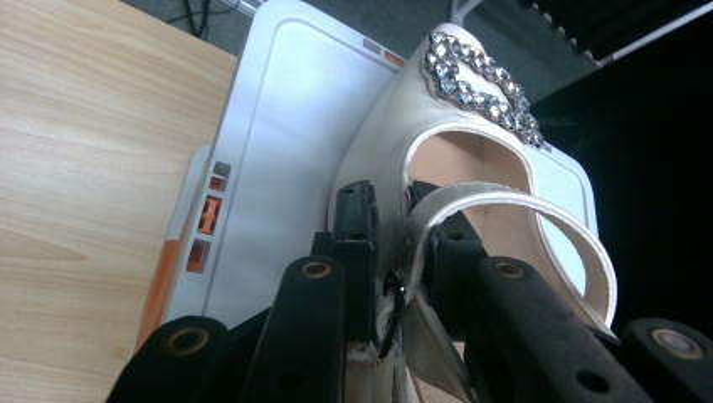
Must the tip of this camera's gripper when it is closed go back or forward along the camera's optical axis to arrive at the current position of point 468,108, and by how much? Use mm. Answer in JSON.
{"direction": "forward", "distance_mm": 30}

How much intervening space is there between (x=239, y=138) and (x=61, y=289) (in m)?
0.189

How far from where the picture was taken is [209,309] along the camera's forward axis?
10.7 cm

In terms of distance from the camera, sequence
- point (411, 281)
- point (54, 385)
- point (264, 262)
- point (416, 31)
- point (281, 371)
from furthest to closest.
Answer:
point (416, 31)
point (54, 385)
point (264, 262)
point (411, 281)
point (281, 371)

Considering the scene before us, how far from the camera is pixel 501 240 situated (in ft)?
0.516

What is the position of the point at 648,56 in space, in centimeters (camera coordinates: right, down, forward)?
(85.8, -43.0, 106.6)

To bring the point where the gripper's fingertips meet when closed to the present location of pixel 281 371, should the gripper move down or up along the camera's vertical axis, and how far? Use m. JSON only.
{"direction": "down", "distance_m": 0.016}

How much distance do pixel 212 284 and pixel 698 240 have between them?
3.780ft

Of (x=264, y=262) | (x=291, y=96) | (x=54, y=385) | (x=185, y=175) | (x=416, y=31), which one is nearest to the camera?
(x=264, y=262)

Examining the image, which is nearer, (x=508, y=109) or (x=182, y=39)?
(x=508, y=109)

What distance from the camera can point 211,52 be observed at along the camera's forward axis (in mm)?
315

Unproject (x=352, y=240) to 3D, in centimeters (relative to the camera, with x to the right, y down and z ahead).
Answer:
(-0.1, 0.9, 8.1)

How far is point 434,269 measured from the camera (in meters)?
0.080

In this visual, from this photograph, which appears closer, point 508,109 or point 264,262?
point 264,262

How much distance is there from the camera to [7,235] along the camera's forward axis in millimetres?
217

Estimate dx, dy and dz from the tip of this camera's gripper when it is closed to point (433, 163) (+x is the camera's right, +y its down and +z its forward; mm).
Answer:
(23, -24, 41)

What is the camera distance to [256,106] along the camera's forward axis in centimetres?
13.1

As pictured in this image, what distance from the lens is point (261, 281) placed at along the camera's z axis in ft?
0.384

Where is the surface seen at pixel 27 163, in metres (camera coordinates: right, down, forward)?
(-0.209, -0.024, 0.230)

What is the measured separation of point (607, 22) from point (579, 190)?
225.6 centimetres

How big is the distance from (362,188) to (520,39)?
2217 millimetres

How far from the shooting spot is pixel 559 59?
2132 mm

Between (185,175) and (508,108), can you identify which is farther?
(185,175)

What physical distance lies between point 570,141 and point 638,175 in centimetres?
25.6

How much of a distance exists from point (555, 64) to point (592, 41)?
0.217 metres

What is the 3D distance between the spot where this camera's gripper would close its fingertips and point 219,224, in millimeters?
52

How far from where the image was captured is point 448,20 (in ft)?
5.362
